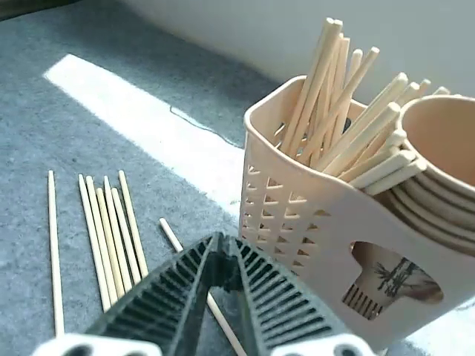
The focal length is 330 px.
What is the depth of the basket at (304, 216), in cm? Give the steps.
Real span ≈ 14.6 cm
Edge pixels: (245, 127), (427, 322)
Span in the image = √((427 - 245)² + (322 - 127)²) = 267 px
Distance = focal length · real span / span in the image = 330 · 14.6 / 267 = 18.0 cm
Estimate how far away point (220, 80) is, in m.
0.490
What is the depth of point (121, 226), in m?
0.305
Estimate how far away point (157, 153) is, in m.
0.377
